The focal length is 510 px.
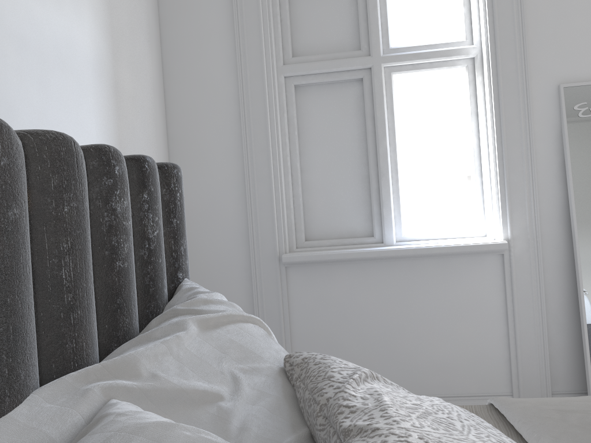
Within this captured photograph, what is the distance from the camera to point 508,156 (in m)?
2.48

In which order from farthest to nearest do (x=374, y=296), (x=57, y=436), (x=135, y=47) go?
(x=374, y=296) → (x=135, y=47) → (x=57, y=436)

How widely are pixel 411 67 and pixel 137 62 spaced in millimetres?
1358

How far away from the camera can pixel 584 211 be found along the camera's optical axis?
94.4 inches

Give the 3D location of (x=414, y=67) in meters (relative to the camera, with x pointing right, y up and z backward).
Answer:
(0.61, 0.79, -2.64)

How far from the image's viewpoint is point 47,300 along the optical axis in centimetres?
75

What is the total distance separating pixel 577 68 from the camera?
2.45 meters

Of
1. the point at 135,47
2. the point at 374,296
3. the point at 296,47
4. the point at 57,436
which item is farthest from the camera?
the point at 296,47

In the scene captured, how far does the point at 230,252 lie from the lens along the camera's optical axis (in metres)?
2.66

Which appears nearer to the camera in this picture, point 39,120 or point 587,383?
point 39,120

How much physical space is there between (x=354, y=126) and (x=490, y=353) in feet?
4.40

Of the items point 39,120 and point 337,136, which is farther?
point 337,136

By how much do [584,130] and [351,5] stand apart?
1321 mm

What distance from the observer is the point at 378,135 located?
104 inches

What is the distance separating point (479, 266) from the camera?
2519 millimetres

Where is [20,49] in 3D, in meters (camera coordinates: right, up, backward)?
(-0.82, 0.51, -1.52)

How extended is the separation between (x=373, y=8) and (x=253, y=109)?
0.81 meters

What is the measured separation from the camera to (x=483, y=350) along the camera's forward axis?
2520 millimetres

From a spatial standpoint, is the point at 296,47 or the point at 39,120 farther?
the point at 296,47

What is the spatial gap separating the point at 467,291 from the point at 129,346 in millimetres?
1994

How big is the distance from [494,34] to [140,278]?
2165mm

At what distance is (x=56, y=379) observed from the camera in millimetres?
723

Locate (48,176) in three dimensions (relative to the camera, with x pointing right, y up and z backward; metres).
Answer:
(-0.37, 0.06, -0.76)
